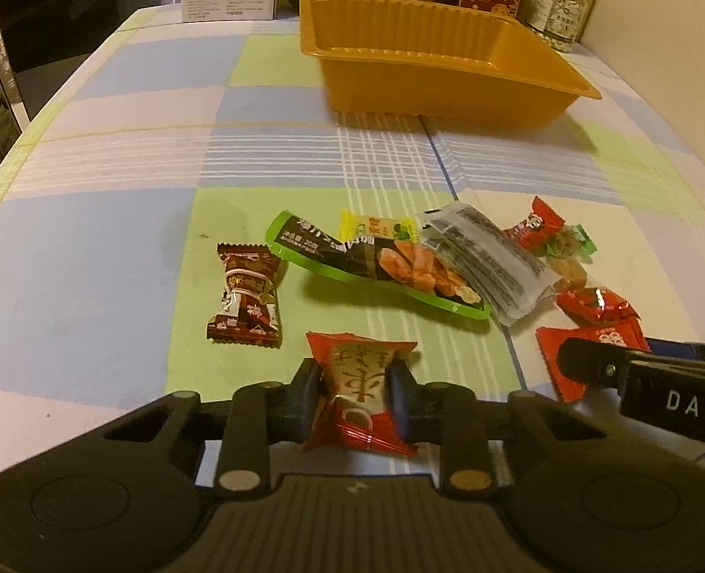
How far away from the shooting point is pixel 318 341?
0.167 metres

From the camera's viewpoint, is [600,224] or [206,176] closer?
[206,176]

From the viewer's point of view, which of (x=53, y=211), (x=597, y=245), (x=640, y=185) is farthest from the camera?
(x=640, y=185)

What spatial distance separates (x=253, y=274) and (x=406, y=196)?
12.2cm

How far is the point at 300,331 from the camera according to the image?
0.626ft

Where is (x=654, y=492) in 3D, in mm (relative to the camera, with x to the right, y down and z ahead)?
(52, 36, 46)

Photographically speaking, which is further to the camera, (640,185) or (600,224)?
(640,185)

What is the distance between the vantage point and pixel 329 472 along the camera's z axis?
15.2 centimetres

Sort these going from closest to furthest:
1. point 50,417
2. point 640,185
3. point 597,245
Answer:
1. point 50,417
2. point 597,245
3. point 640,185

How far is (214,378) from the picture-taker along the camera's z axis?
17.0cm

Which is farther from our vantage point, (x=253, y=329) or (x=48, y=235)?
(x=48, y=235)

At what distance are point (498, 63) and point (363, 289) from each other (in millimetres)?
386

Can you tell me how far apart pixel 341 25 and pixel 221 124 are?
21.3 centimetres

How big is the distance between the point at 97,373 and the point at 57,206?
0.139 metres

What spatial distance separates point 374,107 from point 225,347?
0.232m

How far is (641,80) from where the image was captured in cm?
48.1

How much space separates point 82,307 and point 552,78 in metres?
0.446

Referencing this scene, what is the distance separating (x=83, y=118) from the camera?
278 millimetres

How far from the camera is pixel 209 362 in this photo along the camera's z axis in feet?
0.573

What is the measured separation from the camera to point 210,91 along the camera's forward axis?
31.3 cm

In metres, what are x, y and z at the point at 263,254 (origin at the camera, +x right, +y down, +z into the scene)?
(-0.045, -0.016, 0.196)

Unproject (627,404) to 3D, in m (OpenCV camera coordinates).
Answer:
(0.099, 0.044, 0.114)

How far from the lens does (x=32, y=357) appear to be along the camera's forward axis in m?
0.157
